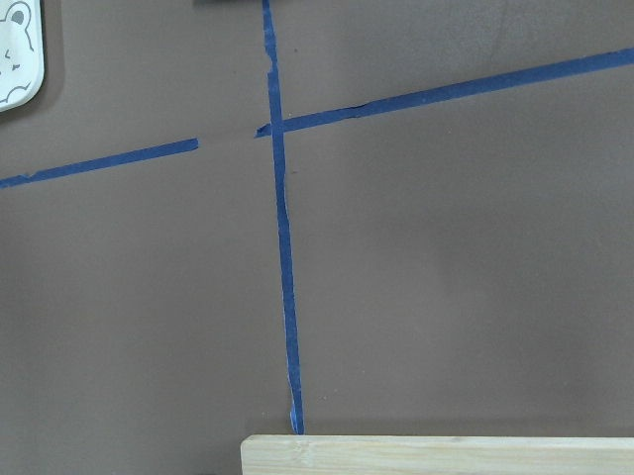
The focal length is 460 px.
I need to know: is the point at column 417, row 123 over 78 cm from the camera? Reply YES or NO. NO
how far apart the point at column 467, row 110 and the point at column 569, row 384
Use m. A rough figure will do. 0.19 m
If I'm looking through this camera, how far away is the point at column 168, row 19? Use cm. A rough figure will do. 40 cm
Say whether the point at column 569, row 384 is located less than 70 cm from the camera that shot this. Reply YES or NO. YES
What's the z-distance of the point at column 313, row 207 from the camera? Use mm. 350 mm
